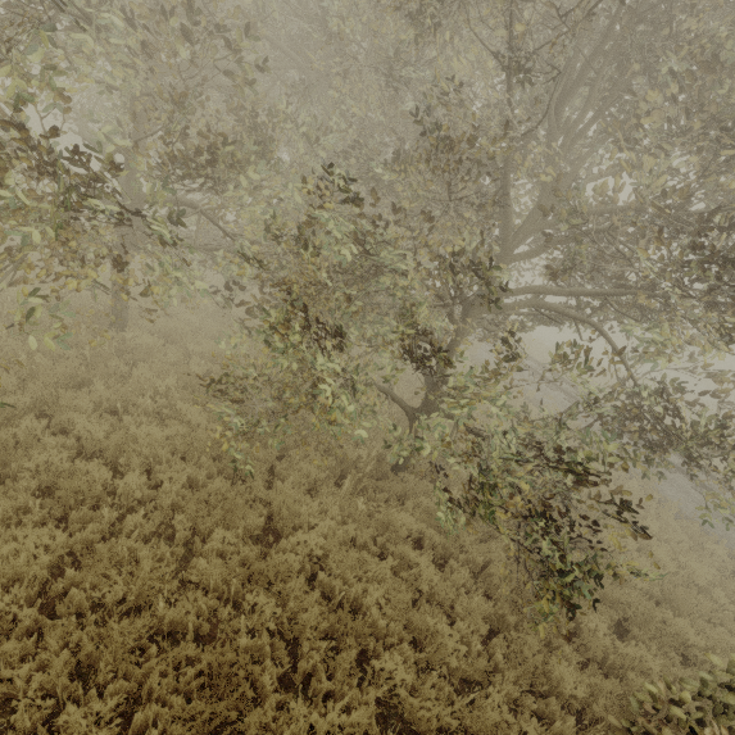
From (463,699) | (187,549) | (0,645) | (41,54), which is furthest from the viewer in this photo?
(187,549)

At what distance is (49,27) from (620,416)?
8318 millimetres

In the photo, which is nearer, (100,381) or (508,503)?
(508,503)

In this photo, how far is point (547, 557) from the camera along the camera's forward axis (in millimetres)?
4980

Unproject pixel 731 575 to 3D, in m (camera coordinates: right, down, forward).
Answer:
(8.80, 5.03, 10.38)

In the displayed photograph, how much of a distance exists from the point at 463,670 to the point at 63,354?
9.27 meters

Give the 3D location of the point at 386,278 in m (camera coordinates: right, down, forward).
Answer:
(0.26, -1.26, 5.83)

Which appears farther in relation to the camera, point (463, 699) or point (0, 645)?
point (463, 699)

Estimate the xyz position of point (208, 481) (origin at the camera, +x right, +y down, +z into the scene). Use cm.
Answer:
(-271, 193, 687)

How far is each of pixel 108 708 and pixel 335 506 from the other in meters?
3.98

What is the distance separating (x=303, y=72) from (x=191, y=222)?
5.32 metres

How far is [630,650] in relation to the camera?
257 inches

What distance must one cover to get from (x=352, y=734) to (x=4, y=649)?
3.68 metres

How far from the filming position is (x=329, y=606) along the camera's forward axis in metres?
5.47

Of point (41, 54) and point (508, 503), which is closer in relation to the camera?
point (41, 54)

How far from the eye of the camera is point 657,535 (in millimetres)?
10813

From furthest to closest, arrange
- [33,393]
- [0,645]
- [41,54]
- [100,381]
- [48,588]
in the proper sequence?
1. [100,381]
2. [33,393]
3. [48,588]
4. [0,645]
5. [41,54]

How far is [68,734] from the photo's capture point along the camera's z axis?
143 inches

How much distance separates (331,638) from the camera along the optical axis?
5.58 meters

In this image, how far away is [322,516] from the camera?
273 inches

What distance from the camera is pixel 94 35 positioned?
4905 millimetres

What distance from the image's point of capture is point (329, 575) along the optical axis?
21.1ft

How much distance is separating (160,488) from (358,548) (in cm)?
344
